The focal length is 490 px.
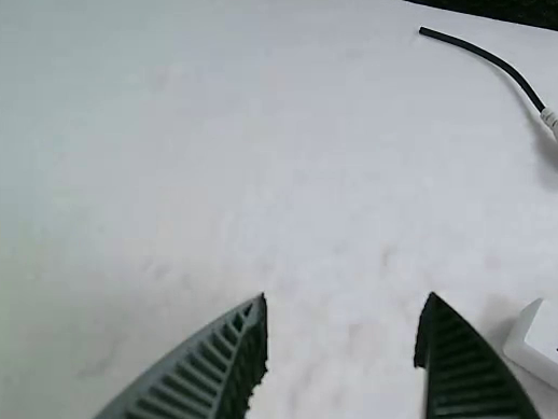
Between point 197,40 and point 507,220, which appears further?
point 197,40

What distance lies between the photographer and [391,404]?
20.3 cm

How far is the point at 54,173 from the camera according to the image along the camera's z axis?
0.858 feet

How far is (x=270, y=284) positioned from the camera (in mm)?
230

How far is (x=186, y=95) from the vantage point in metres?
0.30

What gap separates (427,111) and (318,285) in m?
0.13

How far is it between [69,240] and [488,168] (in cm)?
22.4

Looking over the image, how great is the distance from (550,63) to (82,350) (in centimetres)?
32.2

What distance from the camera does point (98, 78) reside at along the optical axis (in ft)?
0.99

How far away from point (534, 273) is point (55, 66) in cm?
29.6

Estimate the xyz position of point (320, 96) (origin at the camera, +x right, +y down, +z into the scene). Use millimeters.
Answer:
(25, -69, 298)

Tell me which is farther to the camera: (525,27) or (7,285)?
(525,27)

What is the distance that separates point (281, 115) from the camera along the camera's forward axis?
0.29 m

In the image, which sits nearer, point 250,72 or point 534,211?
point 534,211

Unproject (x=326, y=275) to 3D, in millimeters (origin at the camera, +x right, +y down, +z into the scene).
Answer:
(23, 31, 234)

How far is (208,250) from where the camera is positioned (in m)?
0.24

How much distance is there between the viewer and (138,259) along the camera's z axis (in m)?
0.24

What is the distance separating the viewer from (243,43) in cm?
32.2

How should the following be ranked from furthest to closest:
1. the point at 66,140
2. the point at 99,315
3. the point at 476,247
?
the point at 66,140
the point at 476,247
the point at 99,315

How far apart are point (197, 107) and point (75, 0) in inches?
5.55

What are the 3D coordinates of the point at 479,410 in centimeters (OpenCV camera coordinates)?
(3.6, 3.6, 8.7)

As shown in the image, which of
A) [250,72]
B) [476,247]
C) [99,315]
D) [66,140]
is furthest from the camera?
[250,72]
